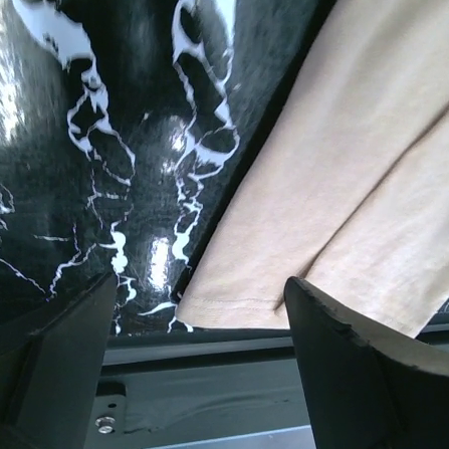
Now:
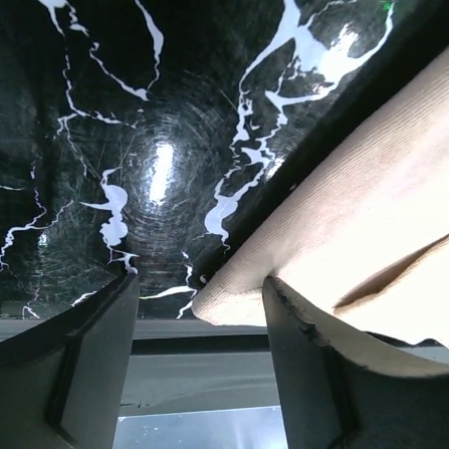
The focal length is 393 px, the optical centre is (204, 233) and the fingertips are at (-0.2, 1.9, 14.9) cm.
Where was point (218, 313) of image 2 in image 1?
[191, 315]
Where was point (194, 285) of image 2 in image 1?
[174, 301]
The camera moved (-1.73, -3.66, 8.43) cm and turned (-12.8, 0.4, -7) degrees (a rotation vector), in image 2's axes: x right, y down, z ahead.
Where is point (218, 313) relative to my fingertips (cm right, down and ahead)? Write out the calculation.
Match in image 1: (191, 315)
Lens distortion: small
Without the rotation = (191, 315) rotated by (12.8, -0.4, 7) degrees = (184, 224)
Disparity in y = 224 - 313 = -89 px
Pixels from centre = 224 - 233 = -9 px
Depth = (focal length * move down - pixels from centre * move ahead) / disparity = (393 * (-3.66) - (-9) * 8.43) / (-89) = (-1438.38 - (-75.87)) / (-89) = -1362.51 / (-89) = 15.3 cm
Right of the camera = (x - centre x) * depth / focal length = (218 - 204) * 15.3 / 393 = 0.5 cm
Down from the camera = (y - centre y) * depth / focal length = (313 - 233) * 15.3 / 393 = 3.1 cm
Offset = (right, down, depth) - fingertips = (0.5, 3.1, 15.3) - (-0.2, 1.9, 14.9) = (0.7, 1.2, 0.4) cm
Between the fingers? maybe
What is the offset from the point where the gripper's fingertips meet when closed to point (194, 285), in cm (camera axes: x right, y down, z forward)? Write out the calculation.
Match in image 1: (174, 301)
Lens distortion: small
Without the rotation = (174, 301) rotated by (12.8, -0.4, 7) degrees = (169, 208)
Disparity in y = 208 - 285 = -77 px
Pixels from centre = 208 - 233 = -25 px
Depth = (focal length * move down - pixels from centre * move ahead) / disparity = (393 * (-3.66) - (-25) * 8.43) / (-77) = (-1438.38 - (-210.75)) / (-77) = -1227.63 / (-77) = 15.9 cm
Right of the camera = (x - centre x) * depth / focal length = (194 - 204) * 15.9 / 393 = -0.4 cm
Down from the camera = (y - centre y) * depth / focal length = (285 - 233) * 15.9 / 393 = 2.1 cm
Offset = (right, down, depth) - fingertips = (-0.4, 2.1, 15.9) - (-0.2, 1.9, 14.9) = (-0.2, 0.2, 1.0) cm
Between the fingers? maybe
